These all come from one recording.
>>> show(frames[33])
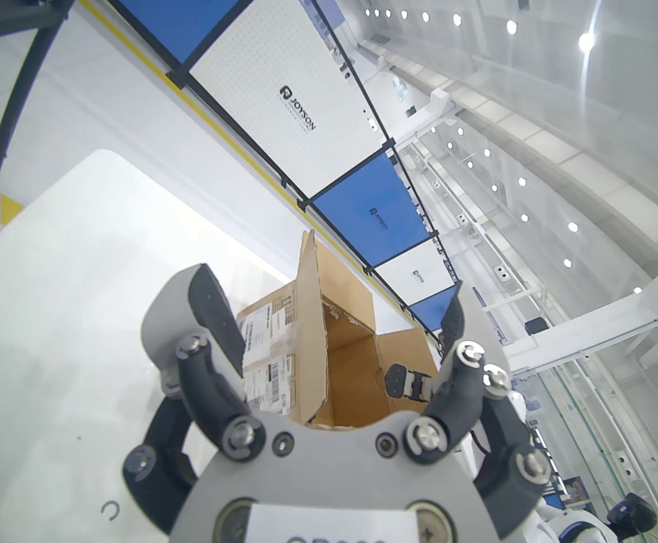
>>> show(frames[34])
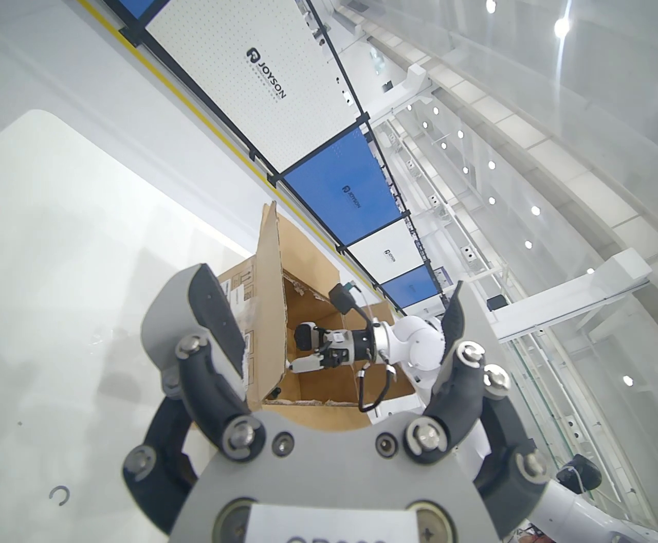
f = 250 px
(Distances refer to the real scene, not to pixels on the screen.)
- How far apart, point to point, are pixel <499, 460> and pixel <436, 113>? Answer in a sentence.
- The distance is about 839 cm.
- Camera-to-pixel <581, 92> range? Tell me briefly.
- Around 331 cm.
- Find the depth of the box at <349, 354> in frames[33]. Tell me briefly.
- 64 cm, roughly.
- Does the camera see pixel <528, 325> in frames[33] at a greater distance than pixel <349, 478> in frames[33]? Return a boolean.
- True
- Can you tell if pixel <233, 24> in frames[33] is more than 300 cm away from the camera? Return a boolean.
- False
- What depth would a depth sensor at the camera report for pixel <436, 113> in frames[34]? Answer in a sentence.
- That's 661 cm.
